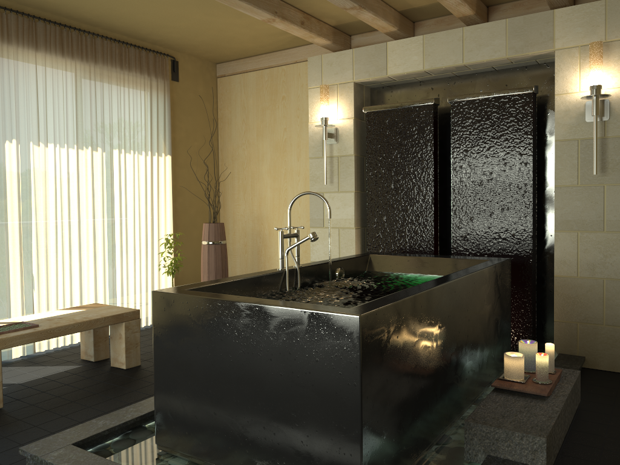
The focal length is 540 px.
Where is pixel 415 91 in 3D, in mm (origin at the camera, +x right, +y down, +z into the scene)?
(891, -1124, 4528)

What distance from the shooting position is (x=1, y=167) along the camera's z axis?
3.90 meters

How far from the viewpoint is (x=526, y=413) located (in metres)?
2.36

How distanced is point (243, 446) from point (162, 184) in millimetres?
3426

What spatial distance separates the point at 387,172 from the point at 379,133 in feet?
1.09

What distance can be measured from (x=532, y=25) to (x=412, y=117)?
1049 mm

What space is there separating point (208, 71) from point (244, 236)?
1.79m

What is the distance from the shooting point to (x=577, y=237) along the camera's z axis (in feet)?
11.9

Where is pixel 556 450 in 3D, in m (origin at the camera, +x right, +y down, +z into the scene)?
(1.06, 0.97, 2.31)

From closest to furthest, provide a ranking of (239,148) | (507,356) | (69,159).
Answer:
(507,356) < (69,159) < (239,148)

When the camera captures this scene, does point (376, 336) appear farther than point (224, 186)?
No

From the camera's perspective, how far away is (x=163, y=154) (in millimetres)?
5151

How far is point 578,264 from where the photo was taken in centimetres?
362

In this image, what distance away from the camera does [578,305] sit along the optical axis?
11.9 ft

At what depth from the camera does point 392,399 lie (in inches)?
81.0

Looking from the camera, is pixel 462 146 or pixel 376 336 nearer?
pixel 376 336

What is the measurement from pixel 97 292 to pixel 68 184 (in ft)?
3.07

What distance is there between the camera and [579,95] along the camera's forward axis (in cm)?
357

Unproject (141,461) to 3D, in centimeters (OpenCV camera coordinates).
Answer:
(-74, 104, 236)

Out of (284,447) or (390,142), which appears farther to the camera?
(390,142)

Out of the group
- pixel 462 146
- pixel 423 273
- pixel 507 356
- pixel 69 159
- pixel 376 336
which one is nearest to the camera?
pixel 376 336

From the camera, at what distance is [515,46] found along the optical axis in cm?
379

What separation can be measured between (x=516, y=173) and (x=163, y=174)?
10.4 feet
